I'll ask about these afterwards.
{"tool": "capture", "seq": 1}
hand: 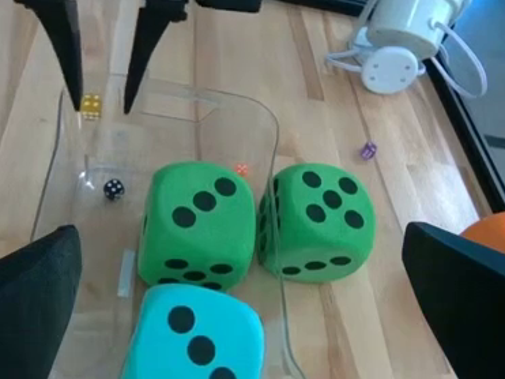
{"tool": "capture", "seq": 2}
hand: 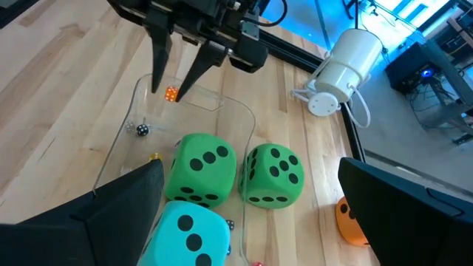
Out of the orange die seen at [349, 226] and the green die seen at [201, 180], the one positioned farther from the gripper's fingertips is the orange die.
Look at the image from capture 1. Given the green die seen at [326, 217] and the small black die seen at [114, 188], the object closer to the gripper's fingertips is the green die.
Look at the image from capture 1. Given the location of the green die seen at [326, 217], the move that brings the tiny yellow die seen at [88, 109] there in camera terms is 17 centimeters right, 8 centimeters down and 6 centimeters forward.
